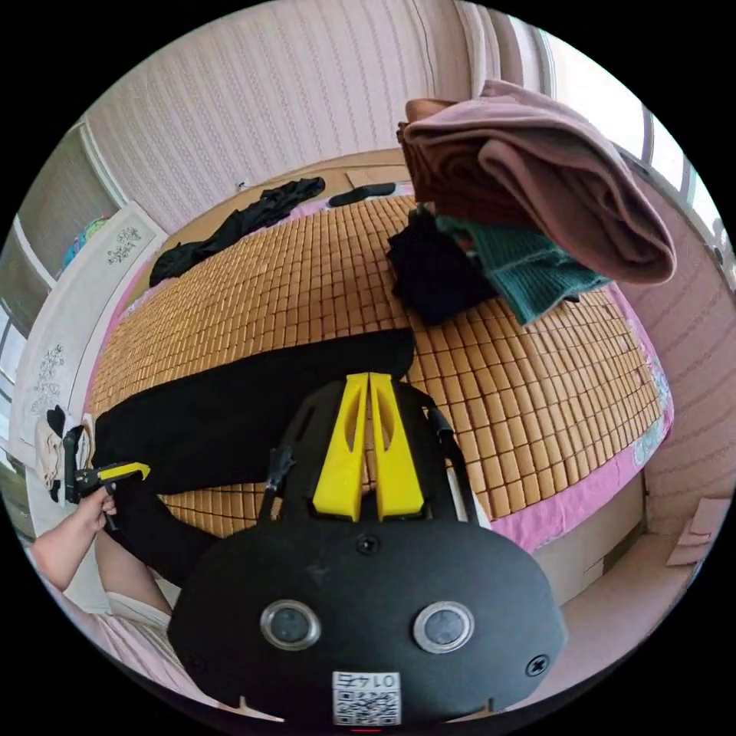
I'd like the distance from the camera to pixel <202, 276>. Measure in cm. I'd say 62.1 centimetres.
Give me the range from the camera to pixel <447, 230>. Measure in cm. Its depth is about 27.2 centimetres.
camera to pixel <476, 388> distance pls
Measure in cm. Somewhere near 29.8 centimetres.
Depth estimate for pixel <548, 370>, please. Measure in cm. 28.5 centimetres or so.
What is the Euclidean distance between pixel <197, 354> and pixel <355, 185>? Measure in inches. Roughly 33.4 inches in a straight line.
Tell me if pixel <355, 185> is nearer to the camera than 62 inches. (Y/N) Y
